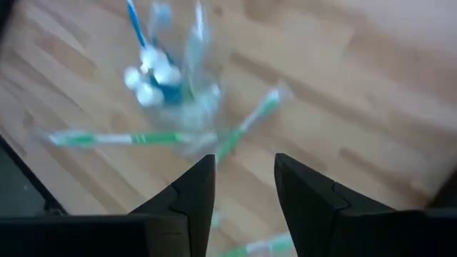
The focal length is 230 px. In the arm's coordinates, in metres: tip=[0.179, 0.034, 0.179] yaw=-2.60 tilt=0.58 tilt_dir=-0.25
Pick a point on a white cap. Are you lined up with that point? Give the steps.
White cap: at (150, 95)
Going straight down, the gripper lands at: (302, 147)
Gap right in the image ≈ -0.148 m
Gap up in the image ≈ 0.059 m
Image right, in the arm's axes = (cos(yaw), sin(yaw)) = (cos(-2.60), sin(-2.60)) = (-0.857, -0.516)
Image up, in the arm's axes = (-sin(yaw), cos(yaw)) = (0.516, -0.857)
Move = gap right · image right + gap up · image up = -0.148 · (-0.857, -0.516) + 0.059 · (0.516, -0.857) = (0.157, 0.026) m
Goal = tip + move = (0.179, 0.034) + (0.157, 0.026) = (0.336, 0.060) m
Length of the move = √(0.157² + 0.026²) = 0.159 m
Lined up (within 0.02 m)? 0.159 ≥ 0.02, so no
